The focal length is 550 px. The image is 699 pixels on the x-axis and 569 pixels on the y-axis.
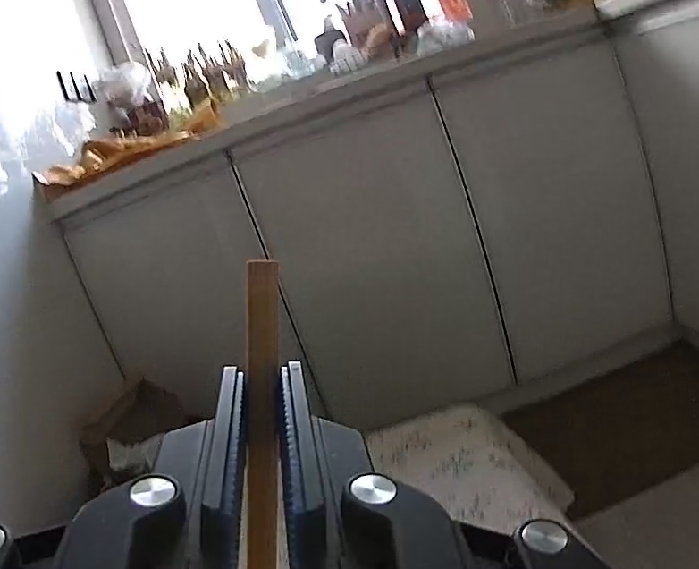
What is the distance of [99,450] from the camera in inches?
34.59

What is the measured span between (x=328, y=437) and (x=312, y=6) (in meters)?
1.651

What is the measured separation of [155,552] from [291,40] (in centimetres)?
164.5

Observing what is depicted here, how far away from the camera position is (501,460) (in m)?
0.563

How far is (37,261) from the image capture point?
36.06 inches

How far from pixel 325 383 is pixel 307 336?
0.106 metres

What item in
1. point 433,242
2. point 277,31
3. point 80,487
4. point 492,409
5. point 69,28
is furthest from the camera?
point 277,31

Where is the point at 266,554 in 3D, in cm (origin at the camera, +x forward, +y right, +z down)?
(12.7, -1.9, 6.9)

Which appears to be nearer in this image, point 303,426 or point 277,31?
point 303,426

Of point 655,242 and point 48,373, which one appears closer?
point 48,373

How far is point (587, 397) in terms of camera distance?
109.1 cm

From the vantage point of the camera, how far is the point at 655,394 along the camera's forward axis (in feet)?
3.259

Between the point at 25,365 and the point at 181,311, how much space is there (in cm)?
34.1

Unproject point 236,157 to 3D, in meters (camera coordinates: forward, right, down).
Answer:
(0.981, -0.205, -0.232)

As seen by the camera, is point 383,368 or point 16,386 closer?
point 16,386

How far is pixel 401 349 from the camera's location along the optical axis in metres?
1.080

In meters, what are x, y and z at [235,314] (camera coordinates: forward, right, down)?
(1.059, -0.221, 0.059)

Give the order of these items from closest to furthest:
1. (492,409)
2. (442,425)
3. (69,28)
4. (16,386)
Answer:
(442,425) → (16,386) → (492,409) → (69,28)

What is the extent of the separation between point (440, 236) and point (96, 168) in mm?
682

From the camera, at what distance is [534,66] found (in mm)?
937

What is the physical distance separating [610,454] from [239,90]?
4.318 ft

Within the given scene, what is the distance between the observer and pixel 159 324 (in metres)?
1.068

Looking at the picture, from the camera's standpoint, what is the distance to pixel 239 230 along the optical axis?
1.016 m
